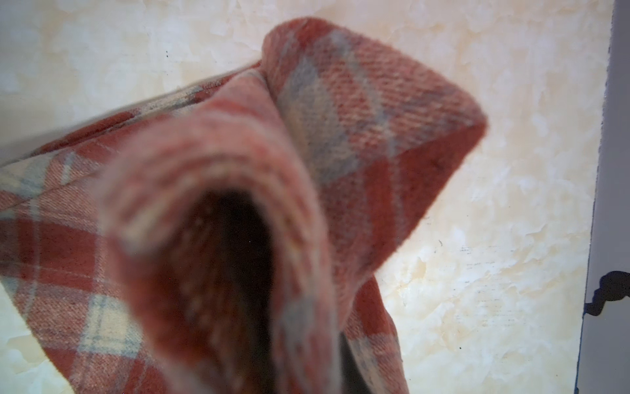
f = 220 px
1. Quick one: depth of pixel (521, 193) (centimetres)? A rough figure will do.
23 cm.
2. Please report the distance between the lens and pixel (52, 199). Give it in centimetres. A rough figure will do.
17 cm.
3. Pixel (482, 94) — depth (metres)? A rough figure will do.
0.22 m.
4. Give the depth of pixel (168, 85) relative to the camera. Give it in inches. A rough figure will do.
7 in.
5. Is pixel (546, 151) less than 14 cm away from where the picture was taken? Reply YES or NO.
NO.
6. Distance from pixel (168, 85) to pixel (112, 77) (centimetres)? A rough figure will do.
4 cm.
